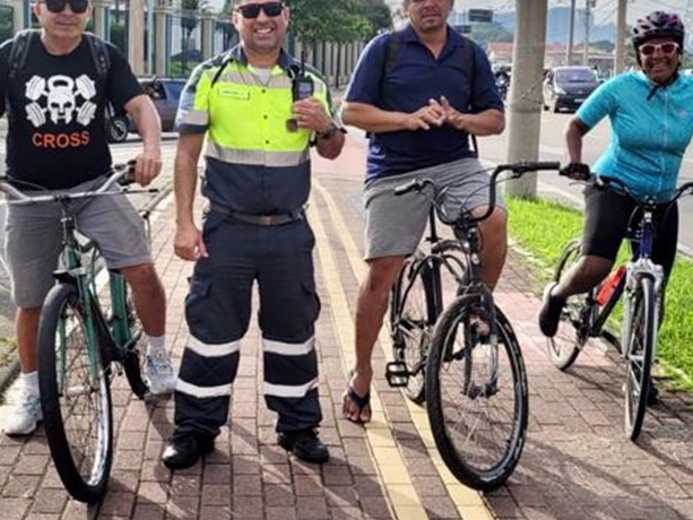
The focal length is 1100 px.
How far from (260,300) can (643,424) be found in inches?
79.0

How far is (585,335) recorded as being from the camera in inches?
230

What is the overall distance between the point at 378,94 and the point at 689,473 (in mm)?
2112

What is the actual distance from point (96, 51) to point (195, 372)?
1.46 metres

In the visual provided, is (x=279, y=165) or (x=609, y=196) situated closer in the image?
(x=279, y=165)

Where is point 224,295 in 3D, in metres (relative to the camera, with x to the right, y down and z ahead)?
(-0.51, 0.15, 4.58)

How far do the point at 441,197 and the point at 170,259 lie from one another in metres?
4.98

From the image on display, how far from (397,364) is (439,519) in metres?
1.32

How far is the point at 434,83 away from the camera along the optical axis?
4.82 m

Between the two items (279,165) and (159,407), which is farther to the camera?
(159,407)

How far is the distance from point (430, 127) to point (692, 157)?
16.9m

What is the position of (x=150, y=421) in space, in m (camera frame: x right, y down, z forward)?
(-0.92, 0.76, 5.16)

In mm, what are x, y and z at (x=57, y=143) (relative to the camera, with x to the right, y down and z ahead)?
(-1240, -501, 4673)

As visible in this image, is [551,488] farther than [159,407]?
No

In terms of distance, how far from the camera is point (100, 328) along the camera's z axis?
14.9 feet

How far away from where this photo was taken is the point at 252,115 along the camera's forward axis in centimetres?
442

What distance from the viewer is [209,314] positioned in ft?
15.0

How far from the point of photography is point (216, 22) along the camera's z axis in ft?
161

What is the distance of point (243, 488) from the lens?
4.39 metres

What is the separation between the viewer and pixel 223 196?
14.8 feet

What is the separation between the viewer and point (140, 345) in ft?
18.8
